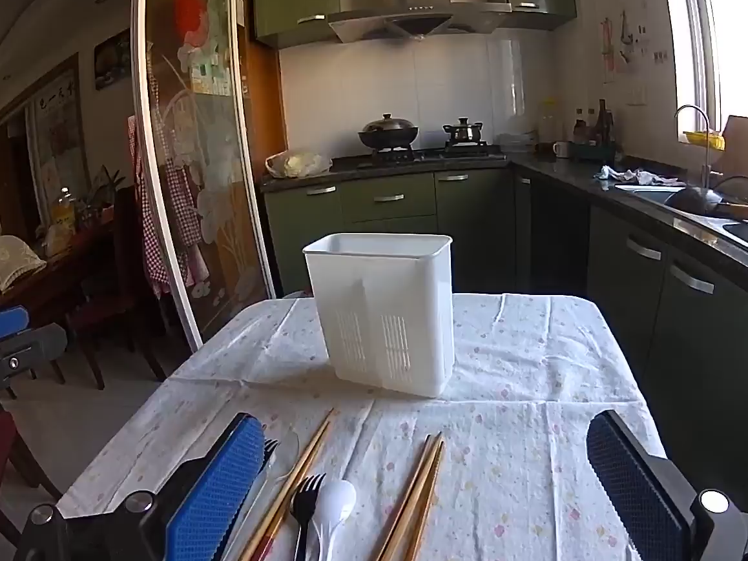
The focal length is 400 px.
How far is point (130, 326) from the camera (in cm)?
162.2
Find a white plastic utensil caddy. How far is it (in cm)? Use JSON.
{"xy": [382, 289], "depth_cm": 36.4}
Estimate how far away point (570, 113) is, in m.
2.054
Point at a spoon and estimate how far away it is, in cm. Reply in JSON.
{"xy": [335, 502], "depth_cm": 27.9}
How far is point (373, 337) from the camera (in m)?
0.396
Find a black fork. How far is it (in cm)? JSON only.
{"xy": [303, 502], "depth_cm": 27.9}
